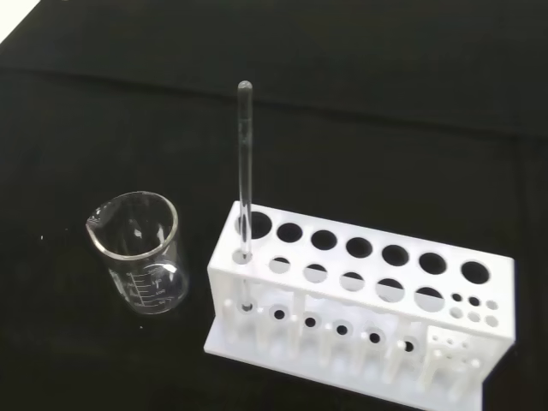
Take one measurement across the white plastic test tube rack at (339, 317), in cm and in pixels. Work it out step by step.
Real size: about 22.6 cm
Edges: (210, 280), (512, 343)
Apparent size = sqrt((512 - 210)^2 + (343 - 280)^2) = 309 px
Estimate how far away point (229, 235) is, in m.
0.42
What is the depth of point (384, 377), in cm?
42.6
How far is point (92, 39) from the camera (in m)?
0.75
